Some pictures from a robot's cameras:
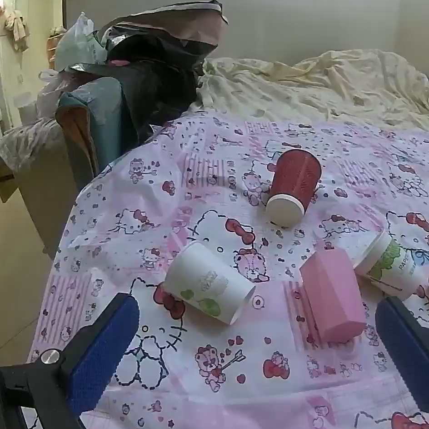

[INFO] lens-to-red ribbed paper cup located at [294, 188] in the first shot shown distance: 43.4 cm
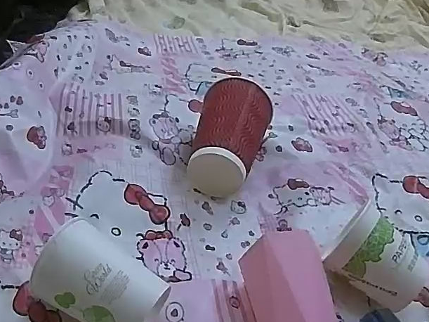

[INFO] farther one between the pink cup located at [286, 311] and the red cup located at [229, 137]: the red cup
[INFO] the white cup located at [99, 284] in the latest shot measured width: 6.0 cm
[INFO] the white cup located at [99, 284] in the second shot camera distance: 27.5 cm
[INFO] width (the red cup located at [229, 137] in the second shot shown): 7.2 cm
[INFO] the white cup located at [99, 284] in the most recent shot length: 8.6 cm
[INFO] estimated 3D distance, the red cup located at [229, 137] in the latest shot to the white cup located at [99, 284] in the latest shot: 22.2 cm
